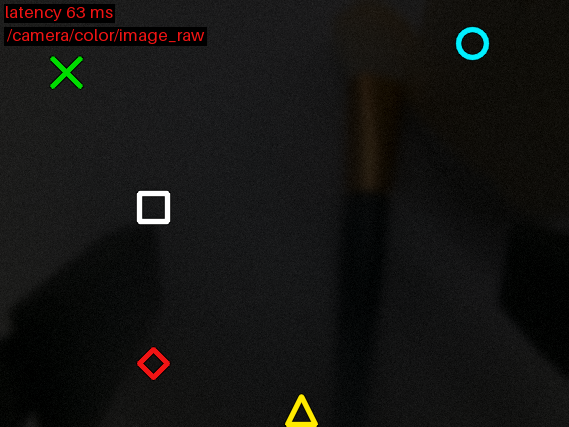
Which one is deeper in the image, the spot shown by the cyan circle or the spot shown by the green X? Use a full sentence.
Between the spot shown by the green X and the spot shown by the cyan circle, the more distant from the lens is the spot shown by the green X.

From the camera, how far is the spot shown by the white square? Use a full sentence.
The distance from the camera to the spot shown by the white square is 16.4 cm.

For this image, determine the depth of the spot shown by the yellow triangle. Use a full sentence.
The spot shown by the yellow triangle is at a depth of 13.9 cm.

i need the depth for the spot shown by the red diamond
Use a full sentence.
The camera is separated from the spot shown by the red diamond by 14.9 cm.

